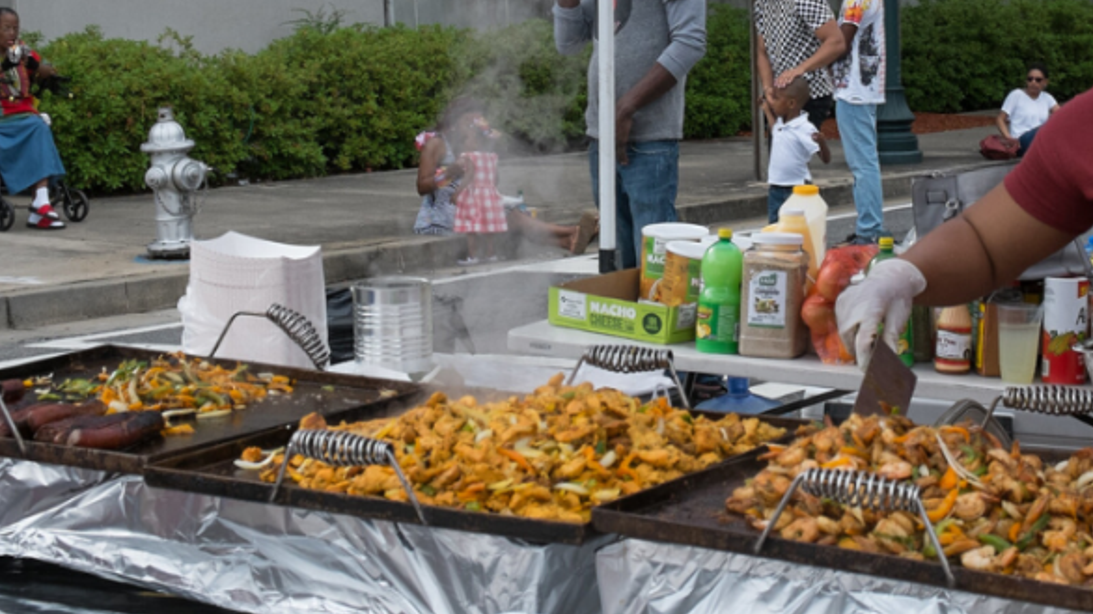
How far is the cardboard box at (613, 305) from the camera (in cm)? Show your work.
Opposite edges: (550, 289), (695, 316)
True size ≈ 40.1 cm
Apparent size = √((695 − 550)² + (316 − 289)²) = 147 px
Focal length ≈ 1740 px
Distance from the camera = focal length × true size ÷ apparent size = 1740 × 40.1 ÷ 147 = 474.7 cm
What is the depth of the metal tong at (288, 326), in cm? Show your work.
Opposite edges: (212, 346), (331, 356)
True size ≈ 27.3 cm
Apparent size = √((331 − 212)² + (356 − 346)²) = 119 px
Distance from the camera = focal length × true size ÷ apparent size = 1740 × 27.3 ÷ 119 = 399.2 cm
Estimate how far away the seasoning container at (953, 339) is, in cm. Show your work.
Opposite edges: (954, 305), (952, 373)
True size ≈ 17.1 cm
Apparent size = √((954 − 952)² + (373 − 305)²) = 68 px
Distance from the camera = focal length × true size ÷ apparent size = 1740 × 17.1 ÷ 68 = 437.6 cm
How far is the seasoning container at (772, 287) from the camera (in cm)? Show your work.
Opposite edges: (773, 231), (772, 358)
True size ≈ 32.2 cm
Apparent size = √((773 − 772)² + (358 − 231)²) = 127 px
Distance from the camera = focal length × true size ÷ apparent size = 1740 × 32.2 ÷ 127 = 441.2 cm
